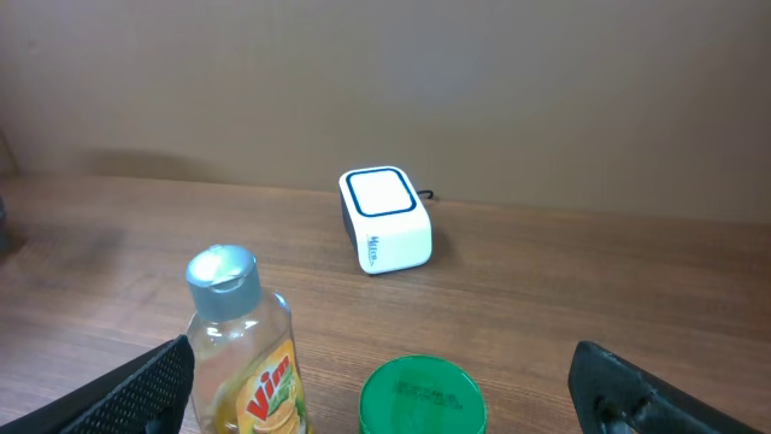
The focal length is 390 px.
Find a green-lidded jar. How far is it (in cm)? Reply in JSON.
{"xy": [422, 398], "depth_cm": 20.4}
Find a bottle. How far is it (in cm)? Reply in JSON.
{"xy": [247, 397], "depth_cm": 19.2}
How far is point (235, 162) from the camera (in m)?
0.715
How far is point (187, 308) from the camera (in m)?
0.407
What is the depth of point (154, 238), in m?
0.553
